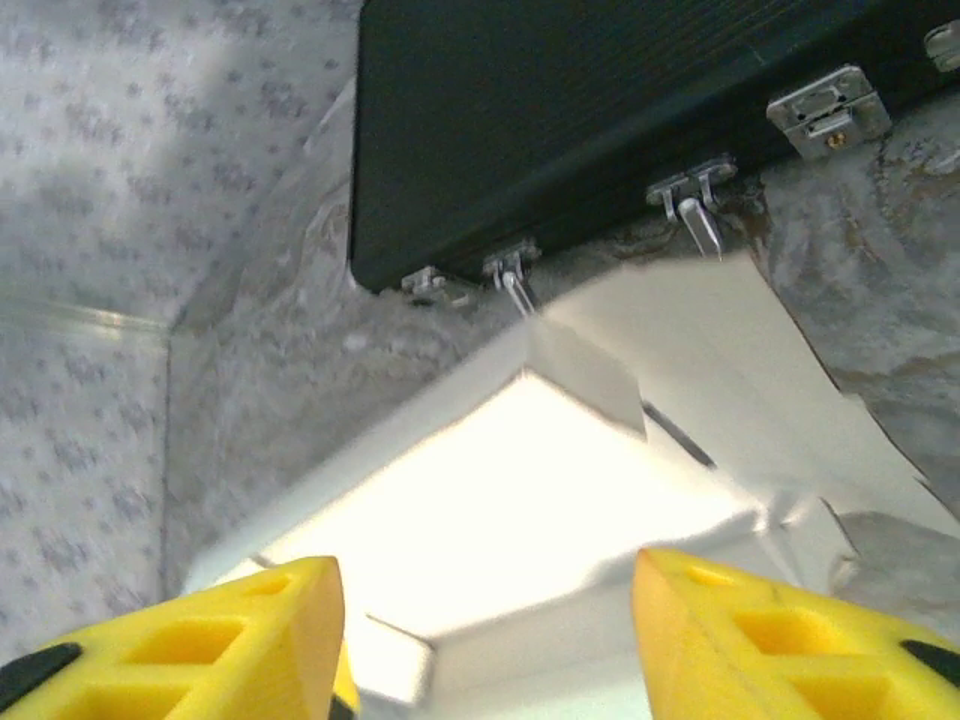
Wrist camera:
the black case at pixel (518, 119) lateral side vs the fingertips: right
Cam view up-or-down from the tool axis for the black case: up
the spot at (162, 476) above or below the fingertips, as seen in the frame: above
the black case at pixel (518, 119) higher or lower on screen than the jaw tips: higher
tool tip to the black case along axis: 20 cm
